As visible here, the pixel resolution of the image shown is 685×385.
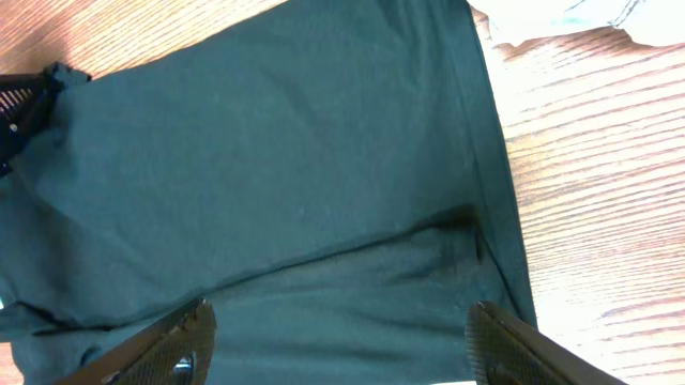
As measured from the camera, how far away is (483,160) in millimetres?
245

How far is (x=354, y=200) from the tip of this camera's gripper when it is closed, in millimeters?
188

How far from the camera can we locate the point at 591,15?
180mm

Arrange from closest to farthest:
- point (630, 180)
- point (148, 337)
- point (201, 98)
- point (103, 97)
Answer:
point (148, 337), point (630, 180), point (201, 98), point (103, 97)

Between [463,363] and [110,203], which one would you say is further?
[110,203]

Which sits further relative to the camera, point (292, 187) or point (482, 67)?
point (292, 187)

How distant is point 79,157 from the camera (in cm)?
36.2

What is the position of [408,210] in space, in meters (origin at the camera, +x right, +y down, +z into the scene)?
(0.053, 0.015, 0.269)

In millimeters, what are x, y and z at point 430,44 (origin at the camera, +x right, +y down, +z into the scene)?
(64, -102, 241)

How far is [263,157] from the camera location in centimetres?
29.8

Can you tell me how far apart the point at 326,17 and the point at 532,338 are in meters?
0.25

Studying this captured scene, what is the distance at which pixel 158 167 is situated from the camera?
0.33 meters

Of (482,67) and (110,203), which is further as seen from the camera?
(110,203)

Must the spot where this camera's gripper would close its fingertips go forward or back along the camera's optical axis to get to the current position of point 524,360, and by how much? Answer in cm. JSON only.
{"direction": "back", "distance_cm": 2.8}

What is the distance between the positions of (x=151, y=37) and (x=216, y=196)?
153 mm

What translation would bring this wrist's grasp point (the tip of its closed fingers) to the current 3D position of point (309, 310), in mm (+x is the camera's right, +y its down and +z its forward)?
(-26, 73, 218)

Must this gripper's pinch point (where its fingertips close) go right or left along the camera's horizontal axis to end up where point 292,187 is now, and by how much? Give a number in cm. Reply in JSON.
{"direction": "left", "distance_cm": 3.9}

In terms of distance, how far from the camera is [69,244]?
39.4 centimetres

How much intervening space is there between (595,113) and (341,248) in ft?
0.66

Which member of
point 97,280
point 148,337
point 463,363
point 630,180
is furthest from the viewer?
point 97,280

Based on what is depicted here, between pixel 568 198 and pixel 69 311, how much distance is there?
53.8 cm

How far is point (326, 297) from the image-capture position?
0.30m

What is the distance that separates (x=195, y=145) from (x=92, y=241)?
0.18 metres

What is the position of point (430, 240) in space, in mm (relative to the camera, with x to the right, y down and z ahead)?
(70, 38, 268)

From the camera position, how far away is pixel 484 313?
0.09 m

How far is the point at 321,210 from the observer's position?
0.29m

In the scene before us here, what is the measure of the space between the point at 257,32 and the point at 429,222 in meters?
0.20
